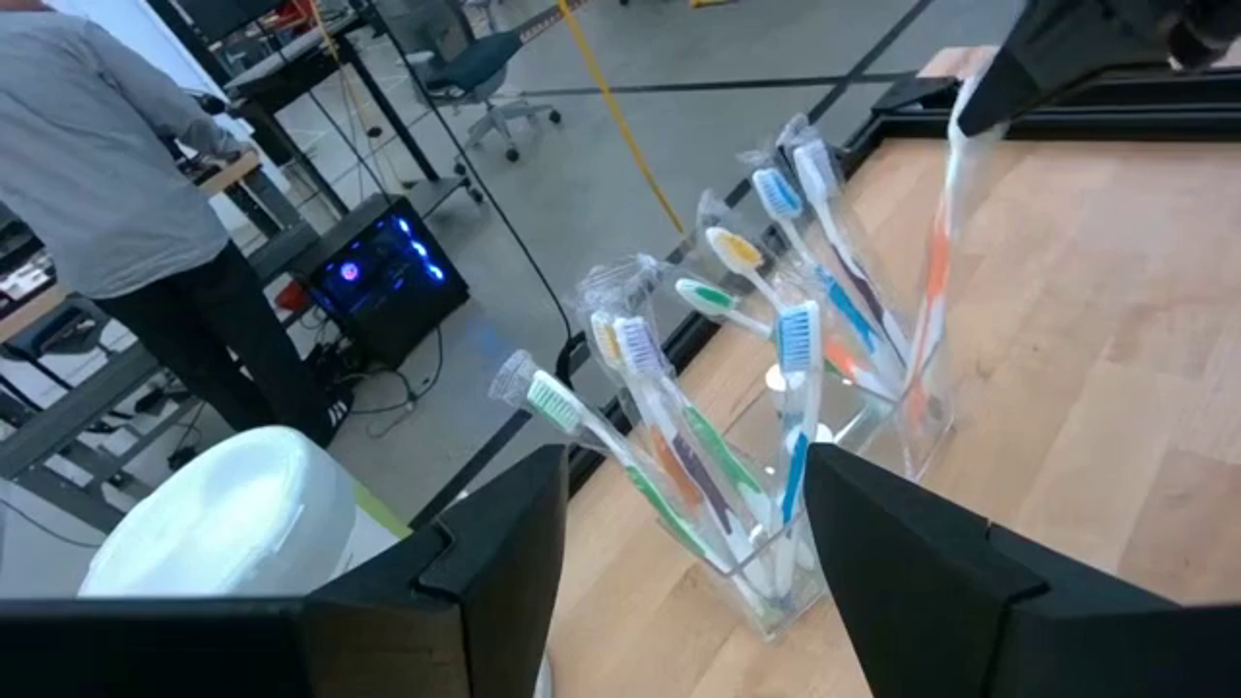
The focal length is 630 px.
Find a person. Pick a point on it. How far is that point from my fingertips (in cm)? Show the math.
Where the fingertips would meet: pixel (684, 465), depth ≈ 11.0 cm
Person: pixel (136, 194), depth ≈ 164.0 cm
Ahead = object depth - fingertip depth = 164.0 - 11.0 = 153.0 cm
Right of the fingertips ≈ -130.2 cm
Down from the fingertips ≈ -44.4 cm
Total distance = √(ahead² + right² + down²) = √(153.0² + (-130.2)² + (-44.4)²) = 205.7 cm
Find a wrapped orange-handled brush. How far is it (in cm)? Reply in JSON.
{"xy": [941, 254], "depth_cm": 32.2}
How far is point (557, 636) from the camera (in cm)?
38.7
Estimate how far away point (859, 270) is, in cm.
35.3
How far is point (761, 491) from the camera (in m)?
0.317
